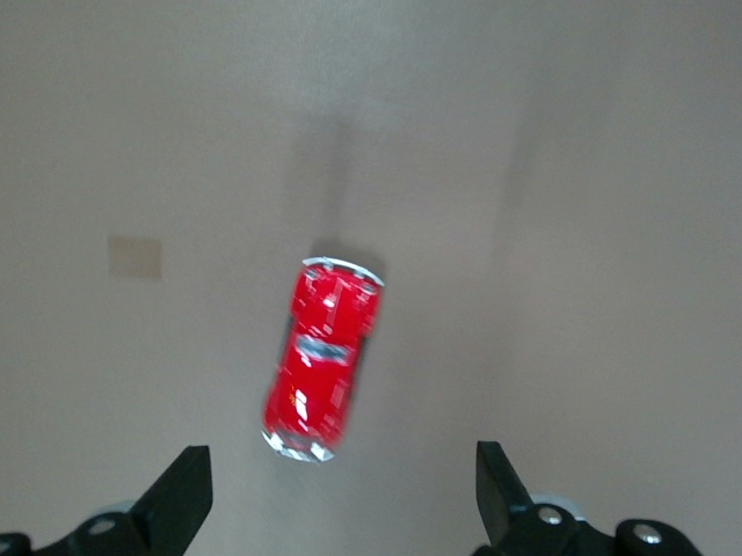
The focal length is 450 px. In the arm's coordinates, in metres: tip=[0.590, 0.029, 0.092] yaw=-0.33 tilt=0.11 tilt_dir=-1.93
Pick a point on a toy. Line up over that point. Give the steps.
Toy: at (322, 360)
Where the gripper would land: (355, 370)
Gap right in the image ≈ -0.017 m
Gap up in the image ≈ 0.009 m
Image right, in the arm's axes = (cos(yaw), sin(yaw)) = (cos(-0.33), sin(-0.33)) = (0.946, -0.324)
Image up, in the arm's axes = (-sin(yaw), cos(yaw)) = (0.324, 0.946)
Move = gap right × image right + gap up × image up = -0.017 × (0.946, -0.324) + 0.009 × (0.324, 0.946) = (-0.013, 0.014) m
Target = tip + move = (0.590, 0.029) + (-0.013, 0.014) = (0.577, 0.043) m
Length of the move = √((-0.013)² + 0.014²) = 0.019 m
Already lined up (within 0.02 m)? 0.019 < 0.02, so yes
